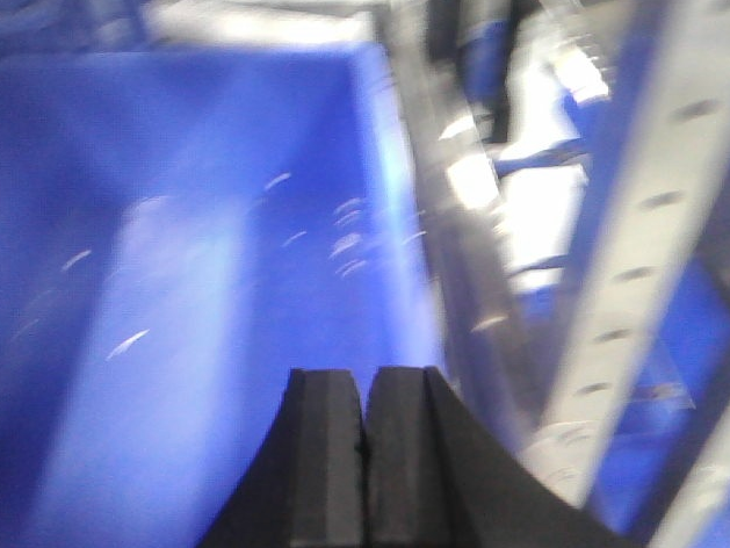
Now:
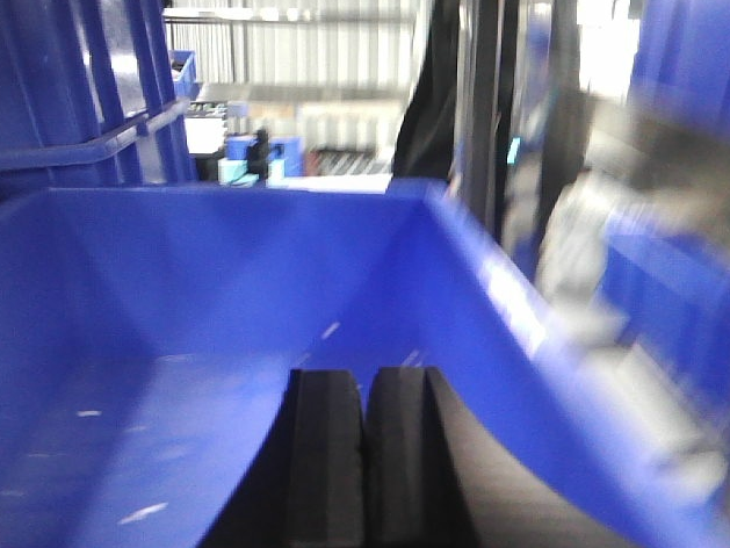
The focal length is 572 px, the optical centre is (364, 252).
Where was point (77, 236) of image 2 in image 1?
[38, 101]
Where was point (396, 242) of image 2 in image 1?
[334, 101]
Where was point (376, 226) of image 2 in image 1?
[314, 87]
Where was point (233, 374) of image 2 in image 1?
[198, 217]
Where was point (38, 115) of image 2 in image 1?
out of view
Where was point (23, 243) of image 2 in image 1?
out of view
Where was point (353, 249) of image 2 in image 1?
[294, 108]
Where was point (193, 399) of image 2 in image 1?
[165, 242]
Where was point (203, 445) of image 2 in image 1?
[176, 281]
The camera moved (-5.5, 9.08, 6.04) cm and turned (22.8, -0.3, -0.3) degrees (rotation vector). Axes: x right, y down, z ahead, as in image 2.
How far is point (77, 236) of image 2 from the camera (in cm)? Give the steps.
In image 1: (38, 101)
Lens distortion: small
Corrected for the turn = (38, 101) rotated by (-22.8, 0.3, 0.3) degrees = (50, 331)
Disparity in y = 331 - 236 = 95 px
Pixels from centre = 331 - 252 = 79 px
Depth = (focal length × move down - pixels from centre × move ahead) / disparity = (572 × 9.08 - 79 × 6.04) / 95 = (5193.76 - 477.16) / 95 = 4716.6 / 95 = 49.6 cm
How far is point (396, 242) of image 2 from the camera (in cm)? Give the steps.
In image 1: (334, 101)
Lens distortion: small
Corrected for the turn = (334, 101) rotated by (-22.8, 0.3, 0.3) degrees = (338, 332)
Disparity in y = 332 - 242 = 90 px
Pixels from centre = 332 - 252 = 80 px
Depth = (focal length × move down - pixels from centre × move ahead) / disparity = (572 × 9.08 - 80 × 6.04) / 90 = (5193.76 - 483.2) / 90 = 4710.56 / 90 = 52.3 cm
